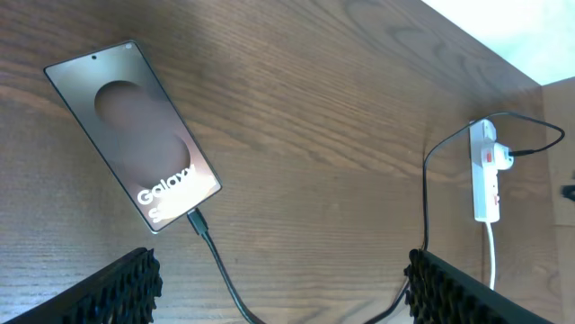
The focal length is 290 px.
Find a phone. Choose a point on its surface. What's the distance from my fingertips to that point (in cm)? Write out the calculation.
Where the fingertips would meet: at (287, 266), depth ~ 9.5 cm
Phone: at (106, 85), depth ~ 25.1 cm
Ahead = object depth - fingertip depth = 25.1 - 9.5 = 15.6 cm
Right of the fingertips ~ -15.9 cm
Down from the fingertips ~ -10.1 cm
Straight-line distance = sqrt(ahead**2 + right**2 + down**2) = sqrt(15.6**2 + (-15.9)**2 + (-10.1)**2) = 24.5 cm
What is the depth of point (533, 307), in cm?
69.0
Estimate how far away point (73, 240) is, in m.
0.234
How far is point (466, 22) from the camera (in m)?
0.645
